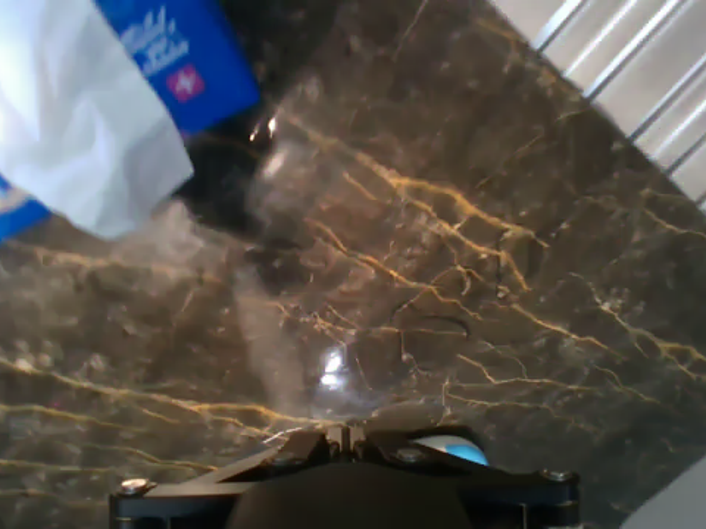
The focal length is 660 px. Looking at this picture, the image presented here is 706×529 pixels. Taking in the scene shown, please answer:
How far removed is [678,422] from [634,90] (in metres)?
0.33

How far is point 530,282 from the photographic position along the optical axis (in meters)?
0.34

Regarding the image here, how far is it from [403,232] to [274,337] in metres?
0.08

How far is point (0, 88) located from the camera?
0.483 ft

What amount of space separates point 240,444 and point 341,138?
0.586ft

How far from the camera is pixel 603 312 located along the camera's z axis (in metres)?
0.38

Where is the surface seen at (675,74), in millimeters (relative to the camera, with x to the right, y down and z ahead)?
(139, -82, 286)

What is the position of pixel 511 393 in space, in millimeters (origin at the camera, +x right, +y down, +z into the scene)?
(96, 78, 402)

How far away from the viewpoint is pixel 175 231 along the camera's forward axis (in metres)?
0.25

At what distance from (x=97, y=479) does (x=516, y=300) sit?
0.23m

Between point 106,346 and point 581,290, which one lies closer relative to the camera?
point 106,346

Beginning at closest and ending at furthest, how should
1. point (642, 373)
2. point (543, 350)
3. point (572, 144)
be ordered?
point (572, 144)
point (543, 350)
point (642, 373)

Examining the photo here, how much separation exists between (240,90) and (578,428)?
1.241 feet

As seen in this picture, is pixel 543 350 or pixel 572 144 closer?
pixel 572 144

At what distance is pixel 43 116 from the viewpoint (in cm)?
15.4

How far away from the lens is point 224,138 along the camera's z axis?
9.15 inches

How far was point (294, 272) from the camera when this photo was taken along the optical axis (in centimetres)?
28.3

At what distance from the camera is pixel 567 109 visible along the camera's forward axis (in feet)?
0.91

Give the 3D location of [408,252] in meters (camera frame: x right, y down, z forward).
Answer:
(0.025, -0.006, 0.298)

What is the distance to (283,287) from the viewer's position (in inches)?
11.26

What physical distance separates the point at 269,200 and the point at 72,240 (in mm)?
72

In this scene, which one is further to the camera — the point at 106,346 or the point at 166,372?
the point at 166,372

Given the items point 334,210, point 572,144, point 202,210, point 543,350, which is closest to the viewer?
point 202,210
